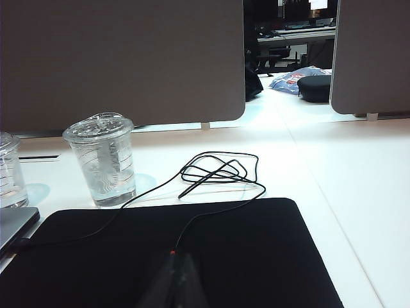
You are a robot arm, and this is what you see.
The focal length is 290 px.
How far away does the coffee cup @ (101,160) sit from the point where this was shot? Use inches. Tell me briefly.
The range from the camera to the coffee cup @ (101,160) is 15.8 in.
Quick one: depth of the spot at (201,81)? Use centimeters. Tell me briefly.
The distance between the lens and the spot at (201,81) is 67.0 cm.
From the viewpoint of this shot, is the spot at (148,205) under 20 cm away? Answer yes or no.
no
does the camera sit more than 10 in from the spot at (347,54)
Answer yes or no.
yes
